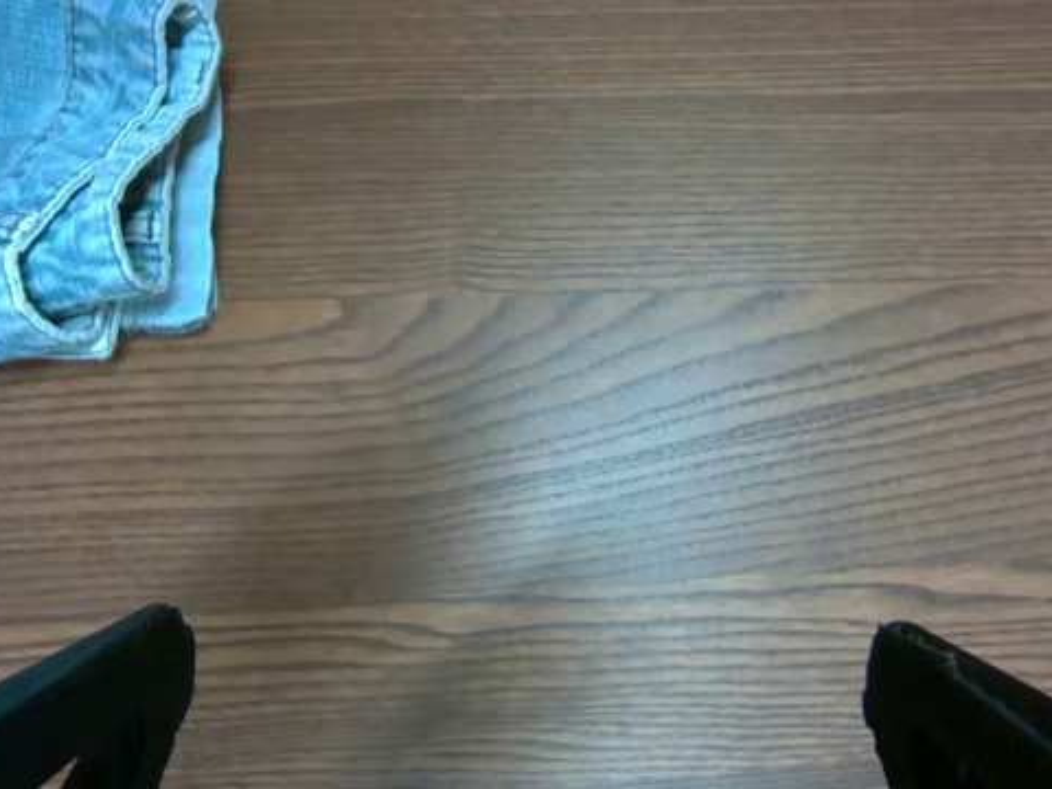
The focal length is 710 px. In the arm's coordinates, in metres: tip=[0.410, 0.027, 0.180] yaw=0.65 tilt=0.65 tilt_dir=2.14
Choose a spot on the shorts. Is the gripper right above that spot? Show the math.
Shorts: at (29, 108)
Spot straight below the gripper: (501, 571)
Error right in the picture ≈ -0.186 m
Error up in the picture ≈ 0.172 m
Picture right, in the arm's axes = (cos(yaw), sin(yaw)) = (cos(0.65), sin(0.65)) = (0.796, 0.605)
Picture up, in the arm's axes = (-sin(yaw), cos(yaw)) = (-0.605, 0.796)
Move = error right · picture right + error up · picture up = -0.186 · (0.796, 0.605) + 0.172 · (-0.605, 0.796) = (-0.252, 0.024) m
Target = tip + move = (0.410, 0.027) + (-0.252, 0.024) = (0.158, 0.051) m
Length of the move = √((-0.252)² + 0.024²) = 0.253 m
Lined up (within 0.02 m)? 0.253 ≥ 0.02, so no
